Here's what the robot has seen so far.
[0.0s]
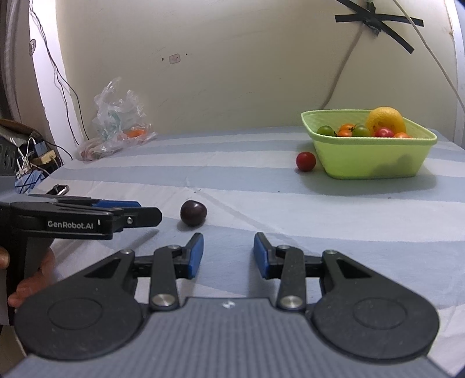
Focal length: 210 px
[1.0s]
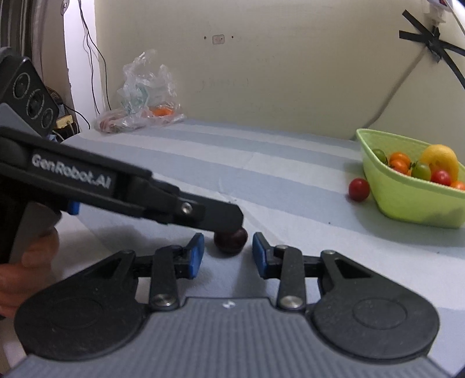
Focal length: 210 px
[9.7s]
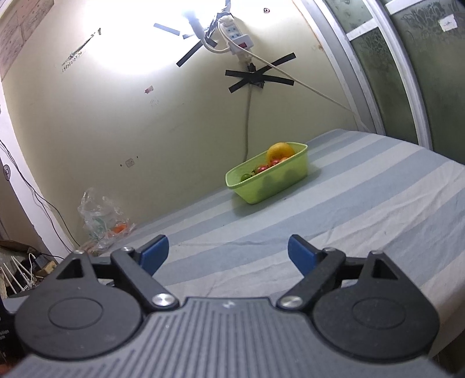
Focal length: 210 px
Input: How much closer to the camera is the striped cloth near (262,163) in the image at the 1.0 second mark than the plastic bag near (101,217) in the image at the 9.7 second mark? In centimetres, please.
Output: 42.6
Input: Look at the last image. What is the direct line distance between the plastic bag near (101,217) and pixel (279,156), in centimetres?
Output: 68.3
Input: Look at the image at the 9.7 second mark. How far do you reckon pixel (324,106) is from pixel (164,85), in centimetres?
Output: 52.3
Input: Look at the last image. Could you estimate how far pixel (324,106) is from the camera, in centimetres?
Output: 61.6
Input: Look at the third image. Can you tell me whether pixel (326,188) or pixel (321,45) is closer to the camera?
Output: pixel (326,188)
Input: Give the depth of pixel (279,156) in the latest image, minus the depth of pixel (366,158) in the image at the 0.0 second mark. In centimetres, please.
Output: 25.5
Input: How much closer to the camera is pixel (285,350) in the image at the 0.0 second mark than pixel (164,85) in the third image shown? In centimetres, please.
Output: 58.8
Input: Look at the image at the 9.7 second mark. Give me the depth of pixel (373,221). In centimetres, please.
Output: 20.3
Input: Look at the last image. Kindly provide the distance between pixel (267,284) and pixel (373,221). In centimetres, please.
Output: 14.1
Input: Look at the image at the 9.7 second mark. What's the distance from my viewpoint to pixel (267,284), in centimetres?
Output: 21.4
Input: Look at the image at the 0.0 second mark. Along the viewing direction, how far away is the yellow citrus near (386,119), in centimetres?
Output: 22.6
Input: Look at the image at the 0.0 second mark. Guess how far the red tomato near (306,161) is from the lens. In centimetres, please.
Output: 25.3
